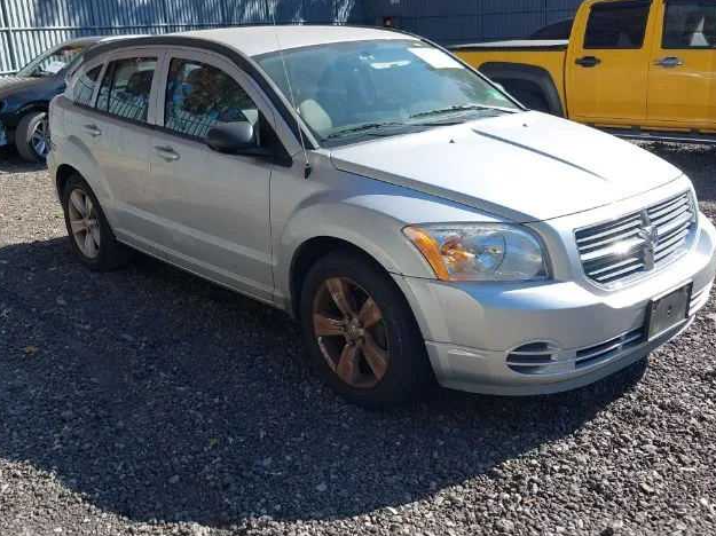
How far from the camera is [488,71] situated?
9871 mm

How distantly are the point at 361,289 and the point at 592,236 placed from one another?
3.46ft

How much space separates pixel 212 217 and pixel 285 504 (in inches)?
76.0

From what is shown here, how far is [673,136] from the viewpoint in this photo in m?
8.95

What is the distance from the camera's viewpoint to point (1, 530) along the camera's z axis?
3.09m

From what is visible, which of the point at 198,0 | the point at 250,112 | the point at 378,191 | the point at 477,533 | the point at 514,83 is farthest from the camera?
the point at 198,0

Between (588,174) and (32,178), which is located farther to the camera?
(32,178)

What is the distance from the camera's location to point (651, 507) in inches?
126

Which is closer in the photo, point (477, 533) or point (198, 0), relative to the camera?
point (477, 533)

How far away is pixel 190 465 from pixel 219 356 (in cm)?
115

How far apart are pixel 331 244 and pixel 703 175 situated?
628 centimetres

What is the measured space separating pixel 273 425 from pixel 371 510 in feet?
2.68

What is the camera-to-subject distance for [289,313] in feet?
14.2

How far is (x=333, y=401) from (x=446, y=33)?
62.5 feet

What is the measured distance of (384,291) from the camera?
3.63m

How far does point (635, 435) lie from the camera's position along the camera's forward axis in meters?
3.72

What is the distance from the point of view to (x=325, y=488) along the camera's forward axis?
3359 mm

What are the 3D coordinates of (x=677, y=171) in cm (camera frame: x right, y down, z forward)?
(167, -51, 428)

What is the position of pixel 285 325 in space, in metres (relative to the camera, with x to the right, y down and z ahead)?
(-0.46, 0.36, 5.02)

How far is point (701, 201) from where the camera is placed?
7769 millimetres

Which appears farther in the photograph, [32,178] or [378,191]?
[32,178]

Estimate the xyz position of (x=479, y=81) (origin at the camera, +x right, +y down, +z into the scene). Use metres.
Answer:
(0.79, -1.22, 5.28)

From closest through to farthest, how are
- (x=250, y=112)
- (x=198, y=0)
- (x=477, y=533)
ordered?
(x=477, y=533) → (x=250, y=112) → (x=198, y=0)
